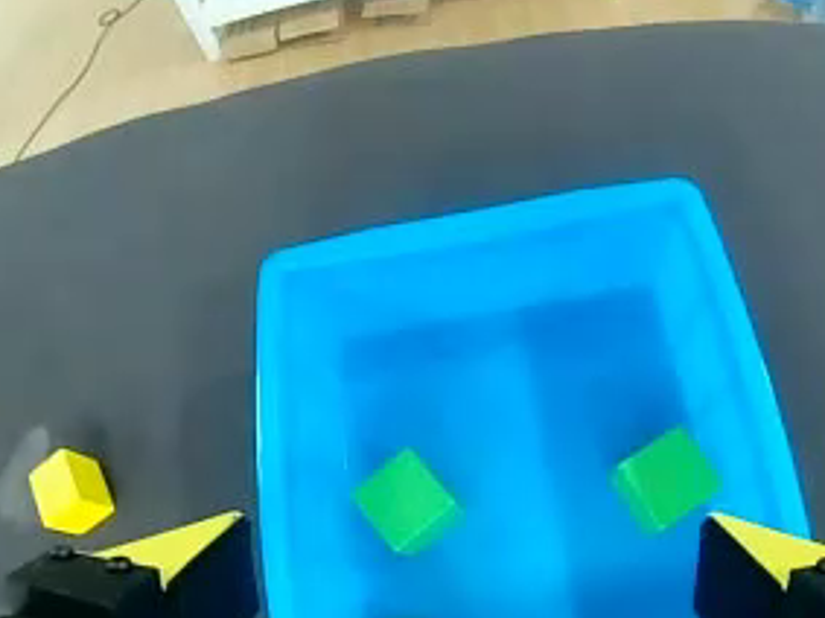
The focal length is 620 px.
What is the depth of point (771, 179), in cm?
30.4
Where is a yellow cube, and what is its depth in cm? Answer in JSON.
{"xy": [65, 488], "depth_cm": 23.4}
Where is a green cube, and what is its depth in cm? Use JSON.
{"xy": [669, 476], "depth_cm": 21.0}
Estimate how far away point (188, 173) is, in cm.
34.3
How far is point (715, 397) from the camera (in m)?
0.219
